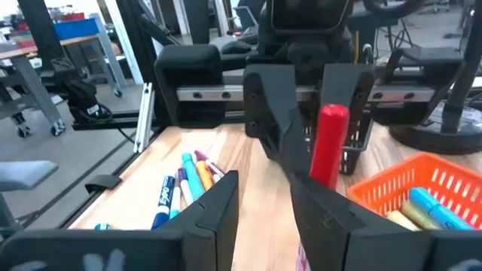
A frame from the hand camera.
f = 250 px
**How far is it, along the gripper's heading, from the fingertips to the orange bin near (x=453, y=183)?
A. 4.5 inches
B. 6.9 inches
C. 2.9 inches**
A.

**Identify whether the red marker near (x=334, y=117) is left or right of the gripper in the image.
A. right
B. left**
A.

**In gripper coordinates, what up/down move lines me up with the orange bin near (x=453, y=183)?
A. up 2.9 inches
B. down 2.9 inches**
B.

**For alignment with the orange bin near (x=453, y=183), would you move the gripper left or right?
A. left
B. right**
B.

